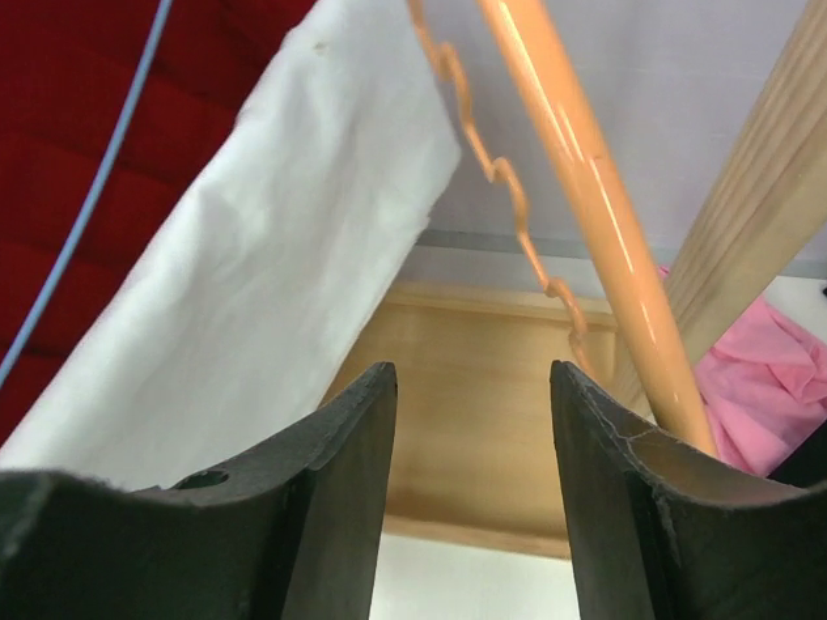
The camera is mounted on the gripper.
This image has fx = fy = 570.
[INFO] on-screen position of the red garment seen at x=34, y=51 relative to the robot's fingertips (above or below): above
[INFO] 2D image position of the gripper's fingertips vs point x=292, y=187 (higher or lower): lower
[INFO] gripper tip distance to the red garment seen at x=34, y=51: 9 inches
